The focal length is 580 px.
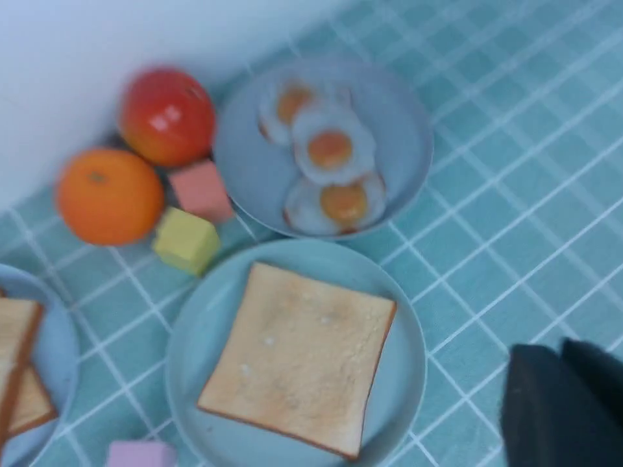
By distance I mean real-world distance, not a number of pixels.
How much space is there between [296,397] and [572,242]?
254 millimetres

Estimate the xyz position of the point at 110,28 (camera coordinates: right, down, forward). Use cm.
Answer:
(-14.6, -14.9, 43.4)

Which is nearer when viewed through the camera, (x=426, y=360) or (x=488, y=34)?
(x=426, y=360)

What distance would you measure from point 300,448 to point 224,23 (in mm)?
345

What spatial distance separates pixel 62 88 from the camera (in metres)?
0.45

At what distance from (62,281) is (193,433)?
167mm

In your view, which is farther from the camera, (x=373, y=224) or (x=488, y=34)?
(x=488, y=34)

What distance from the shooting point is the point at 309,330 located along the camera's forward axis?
422mm

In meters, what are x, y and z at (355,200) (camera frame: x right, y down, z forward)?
(0.036, -0.028, 0.484)

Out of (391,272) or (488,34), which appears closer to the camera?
(391,272)

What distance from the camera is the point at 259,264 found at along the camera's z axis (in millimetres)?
447

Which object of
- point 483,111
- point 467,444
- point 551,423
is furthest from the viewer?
point 483,111

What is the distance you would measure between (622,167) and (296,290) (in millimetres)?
302

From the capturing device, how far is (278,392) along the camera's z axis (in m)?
0.41

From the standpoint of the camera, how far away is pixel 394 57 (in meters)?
0.56

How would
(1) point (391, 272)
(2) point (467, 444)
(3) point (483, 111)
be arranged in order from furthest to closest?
(3) point (483, 111), (1) point (391, 272), (2) point (467, 444)

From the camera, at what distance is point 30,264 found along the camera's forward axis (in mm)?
478

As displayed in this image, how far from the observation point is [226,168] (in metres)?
0.50

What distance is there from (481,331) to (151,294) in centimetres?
25.7

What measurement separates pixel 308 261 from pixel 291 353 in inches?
3.08

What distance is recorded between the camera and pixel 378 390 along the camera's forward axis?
41.9 centimetres

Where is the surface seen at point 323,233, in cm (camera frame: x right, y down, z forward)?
(1.0, 0.0, 47.4)

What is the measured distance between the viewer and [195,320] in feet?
1.44
